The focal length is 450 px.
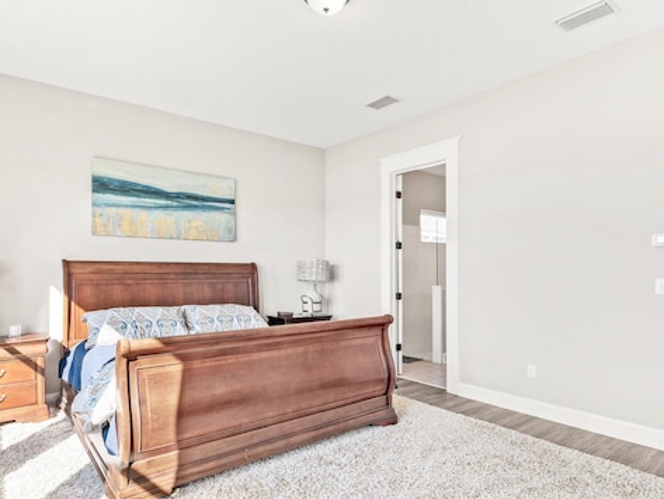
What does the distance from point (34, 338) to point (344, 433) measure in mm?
2497

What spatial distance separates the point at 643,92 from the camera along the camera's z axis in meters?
3.26

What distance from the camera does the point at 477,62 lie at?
366 centimetres

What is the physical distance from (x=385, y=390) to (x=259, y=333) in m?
1.24

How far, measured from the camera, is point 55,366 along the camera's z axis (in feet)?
12.9

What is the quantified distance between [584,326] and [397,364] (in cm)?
223

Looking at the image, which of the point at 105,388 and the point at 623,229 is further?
the point at 623,229

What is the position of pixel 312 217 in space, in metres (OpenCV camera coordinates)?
(-0.26, -0.42, 5.91)

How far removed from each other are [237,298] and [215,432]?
8.38ft

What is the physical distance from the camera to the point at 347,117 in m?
4.88

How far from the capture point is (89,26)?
306 cm

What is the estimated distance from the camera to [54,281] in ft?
13.0

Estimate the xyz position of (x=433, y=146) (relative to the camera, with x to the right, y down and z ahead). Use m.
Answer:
(1.03, -1.05, 4.69)

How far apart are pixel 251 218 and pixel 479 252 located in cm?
259

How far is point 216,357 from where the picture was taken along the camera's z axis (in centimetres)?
259

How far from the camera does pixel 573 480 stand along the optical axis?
8.43 ft

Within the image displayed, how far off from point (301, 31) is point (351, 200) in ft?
8.96

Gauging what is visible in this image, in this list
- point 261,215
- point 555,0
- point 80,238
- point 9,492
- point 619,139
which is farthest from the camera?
point 261,215

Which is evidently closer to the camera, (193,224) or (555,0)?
(555,0)

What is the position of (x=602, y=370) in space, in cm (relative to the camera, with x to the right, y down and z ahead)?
(201, 90, 338)

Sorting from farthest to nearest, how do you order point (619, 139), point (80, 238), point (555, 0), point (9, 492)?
point (80, 238) → point (619, 139) → point (555, 0) → point (9, 492)

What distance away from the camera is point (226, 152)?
204 inches

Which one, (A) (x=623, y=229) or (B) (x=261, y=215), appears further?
(B) (x=261, y=215)
